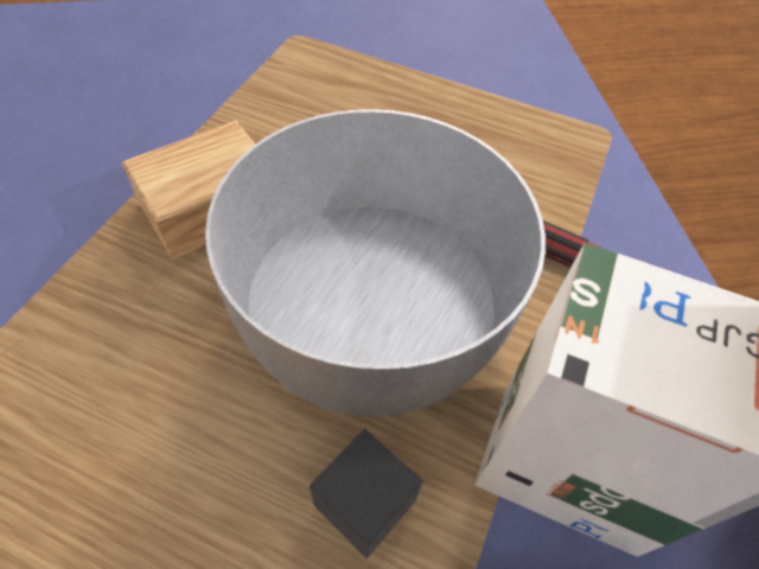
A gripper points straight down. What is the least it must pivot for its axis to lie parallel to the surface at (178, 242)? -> Roughly 0 deg.
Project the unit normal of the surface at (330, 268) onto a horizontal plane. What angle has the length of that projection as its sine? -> Roughly 0 deg.
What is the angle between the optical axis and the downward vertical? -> Roughly 35 deg.
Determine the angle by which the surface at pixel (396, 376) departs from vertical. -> Roughly 0 deg.
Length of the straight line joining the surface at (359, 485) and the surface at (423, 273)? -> Roughly 5.1 inches.
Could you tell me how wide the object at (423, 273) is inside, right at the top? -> Roughly 5.7 inches.
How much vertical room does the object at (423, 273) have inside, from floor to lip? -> Roughly 2.5 inches.
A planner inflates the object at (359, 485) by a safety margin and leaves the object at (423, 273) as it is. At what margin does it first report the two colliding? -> Roughly 0.4 inches.
